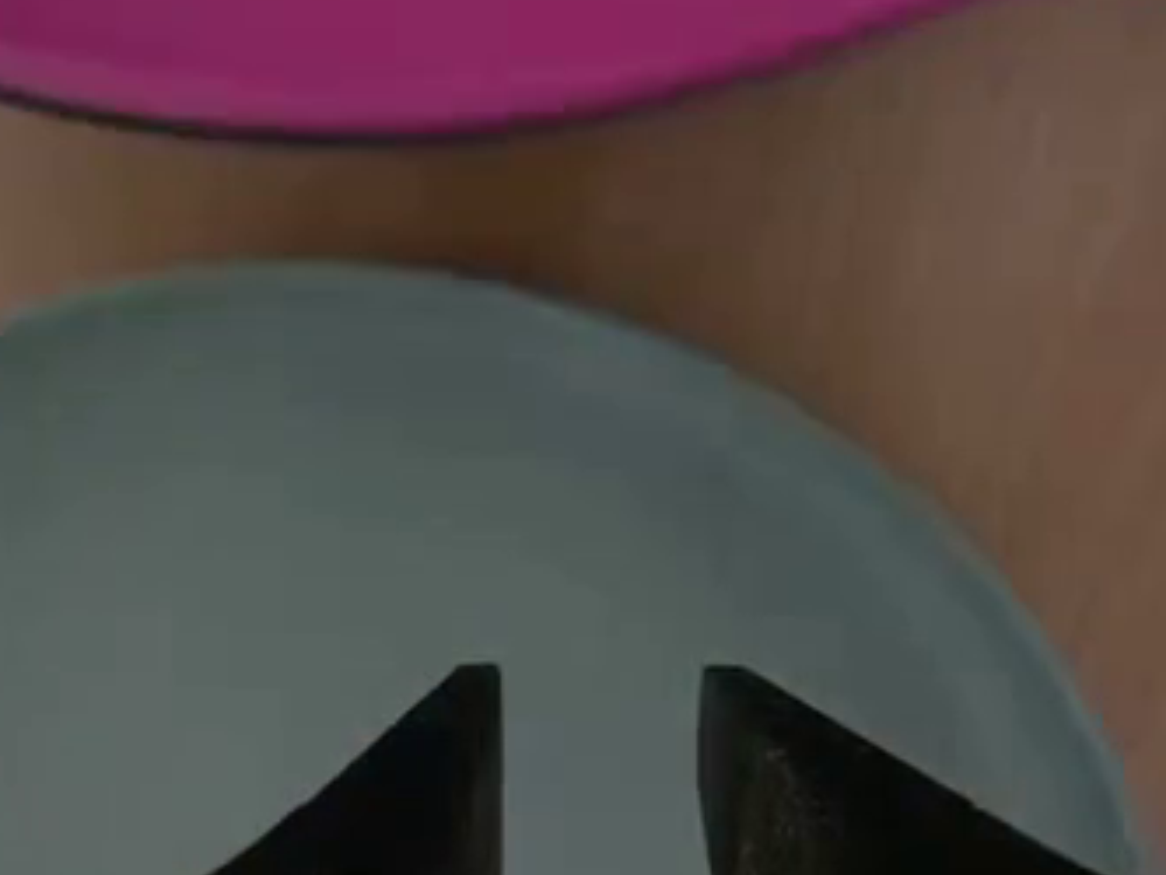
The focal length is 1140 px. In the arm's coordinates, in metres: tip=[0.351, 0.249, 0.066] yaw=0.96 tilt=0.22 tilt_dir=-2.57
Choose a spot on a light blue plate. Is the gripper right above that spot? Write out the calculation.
Light blue plate: at (285, 484)
Going straight down, the gripper lands at: (667, 566)
Gap right in the picture ≈ -0.054 m
Gap up in the picture ≈ 0.011 m
Picture right, in the arm's axes = (cos(yaw), sin(yaw)) = (cos(0.96), sin(0.96)) = (0.574, 0.819)
Picture up, in the arm's axes = (-sin(yaw), cos(yaw)) = (-0.819, 0.574)
Move = gap right × picture right + gap up × picture up = -0.054 × (0.574, 0.819) + 0.011 × (-0.819, 0.574) = (-0.040, -0.038) m
Goal = tip + move = (0.351, 0.249) + (-0.040, -0.038) = (0.311, 0.211) m
Distance to move = √((-0.040)² + (-0.038)²) = 0.055 m
Lined up (within 0.02 m)? 0.055 ≥ 0.02, so no
